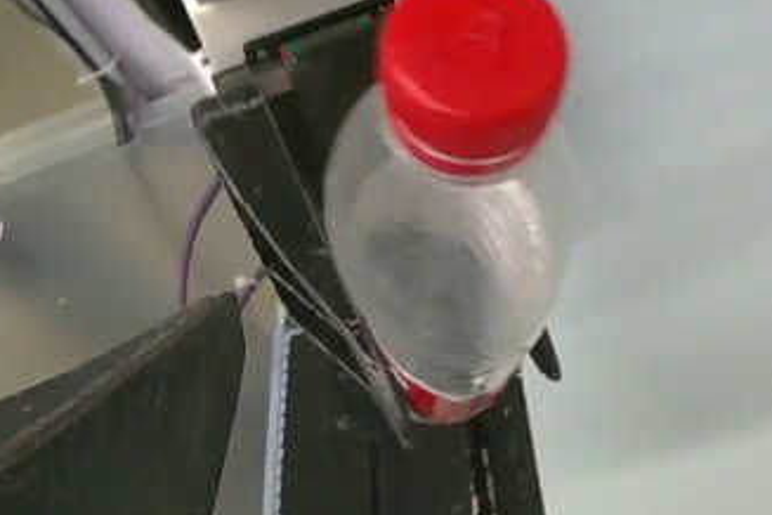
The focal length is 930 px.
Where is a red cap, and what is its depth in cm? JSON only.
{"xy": [473, 60], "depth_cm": 15.4}
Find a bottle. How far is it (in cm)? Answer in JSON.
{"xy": [452, 173], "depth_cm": 17.1}
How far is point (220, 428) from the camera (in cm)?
13.8
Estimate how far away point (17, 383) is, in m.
0.687
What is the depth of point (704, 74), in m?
0.659
